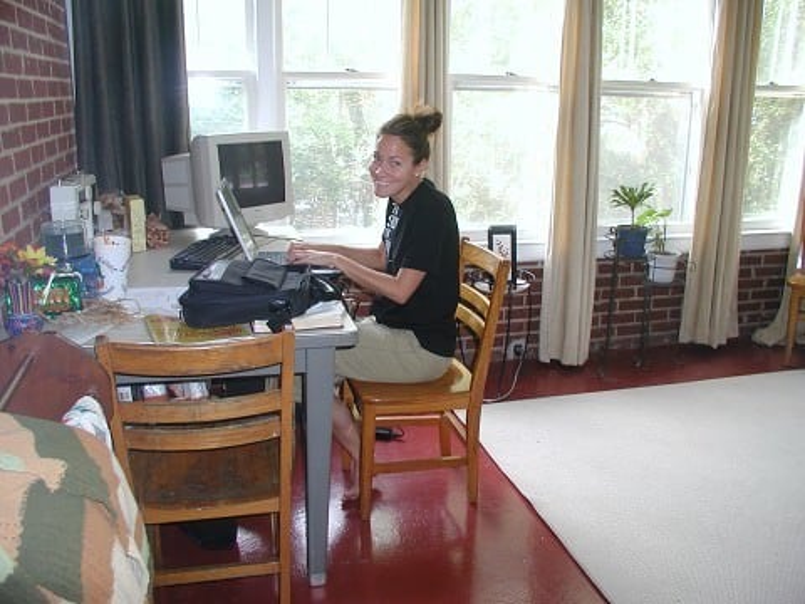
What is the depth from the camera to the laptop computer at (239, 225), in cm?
221.1
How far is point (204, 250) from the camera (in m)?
2.346
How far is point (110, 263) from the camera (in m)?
1.969
